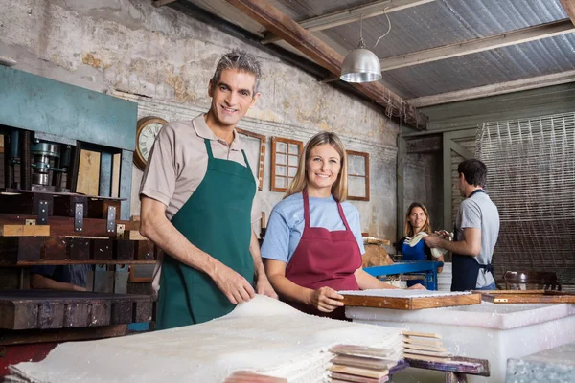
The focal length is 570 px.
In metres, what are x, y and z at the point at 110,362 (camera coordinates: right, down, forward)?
(-0.28, 0.27, 0.89)

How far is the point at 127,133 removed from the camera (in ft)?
14.5

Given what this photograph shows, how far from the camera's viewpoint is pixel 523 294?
6.66 ft

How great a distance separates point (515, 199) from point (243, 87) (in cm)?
651

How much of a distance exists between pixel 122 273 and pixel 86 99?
2.25 m

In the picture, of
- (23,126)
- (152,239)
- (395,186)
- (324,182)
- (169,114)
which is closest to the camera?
(152,239)

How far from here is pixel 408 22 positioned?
7.50 m

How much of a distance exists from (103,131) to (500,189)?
225 inches

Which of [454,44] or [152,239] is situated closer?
[152,239]

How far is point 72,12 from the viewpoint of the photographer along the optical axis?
6297 mm

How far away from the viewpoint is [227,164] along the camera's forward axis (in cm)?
219

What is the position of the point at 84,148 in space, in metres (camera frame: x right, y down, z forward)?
(-1.53, -0.32, 4.27)

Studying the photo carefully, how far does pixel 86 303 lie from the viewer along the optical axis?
62.9 inches

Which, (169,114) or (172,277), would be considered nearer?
(172,277)

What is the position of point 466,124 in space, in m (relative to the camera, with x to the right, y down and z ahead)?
(3.19, -1.19, 10.12)

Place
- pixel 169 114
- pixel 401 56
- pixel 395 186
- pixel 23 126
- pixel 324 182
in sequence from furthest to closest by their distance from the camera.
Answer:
pixel 395 186, pixel 401 56, pixel 169 114, pixel 23 126, pixel 324 182

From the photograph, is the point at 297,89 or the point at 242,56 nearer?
the point at 242,56

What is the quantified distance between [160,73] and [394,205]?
210 inches

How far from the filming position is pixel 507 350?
55.5 inches

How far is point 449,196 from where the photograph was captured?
10.2 metres

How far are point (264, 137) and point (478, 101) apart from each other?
4.13 meters

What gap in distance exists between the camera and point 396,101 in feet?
32.4

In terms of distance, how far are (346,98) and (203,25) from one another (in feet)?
10.4
